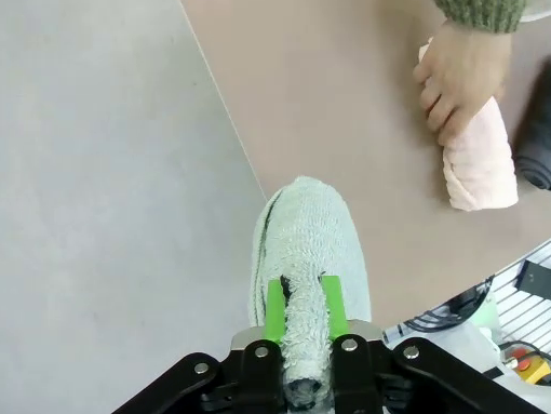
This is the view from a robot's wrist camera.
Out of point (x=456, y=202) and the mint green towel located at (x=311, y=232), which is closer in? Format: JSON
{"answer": "mint green towel located at (x=311, y=232)"}
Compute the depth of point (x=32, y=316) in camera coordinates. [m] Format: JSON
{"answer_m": 1.391}
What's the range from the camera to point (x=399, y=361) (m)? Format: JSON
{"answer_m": 0.102}
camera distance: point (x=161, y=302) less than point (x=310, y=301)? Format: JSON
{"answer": false}
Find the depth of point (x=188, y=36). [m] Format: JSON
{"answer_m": 1.251}
